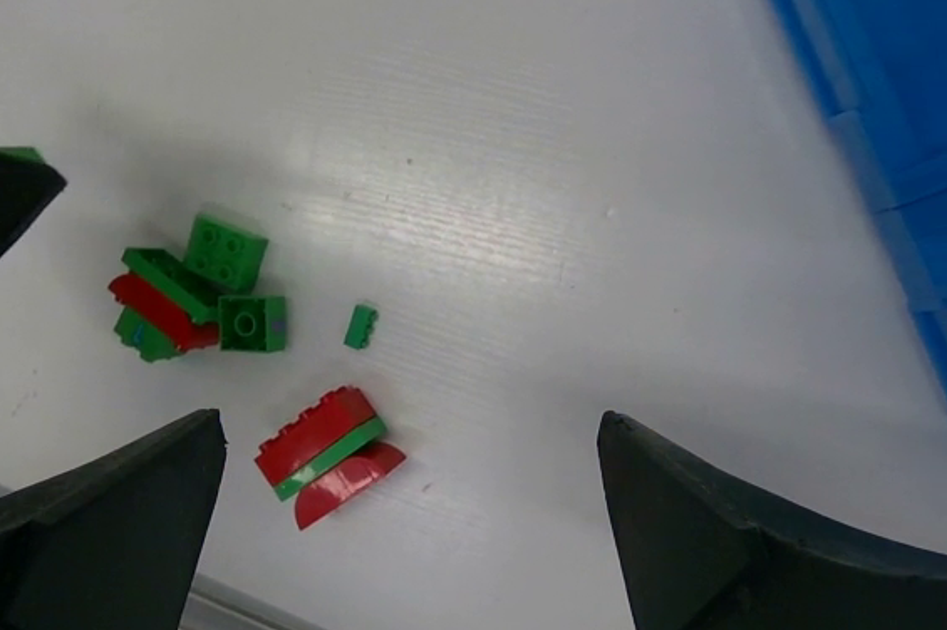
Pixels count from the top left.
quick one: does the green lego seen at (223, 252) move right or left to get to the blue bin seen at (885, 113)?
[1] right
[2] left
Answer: [1]
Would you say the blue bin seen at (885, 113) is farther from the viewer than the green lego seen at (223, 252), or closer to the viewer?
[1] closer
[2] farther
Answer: [1]
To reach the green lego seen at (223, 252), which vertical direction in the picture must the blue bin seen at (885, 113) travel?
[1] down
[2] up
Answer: [1]
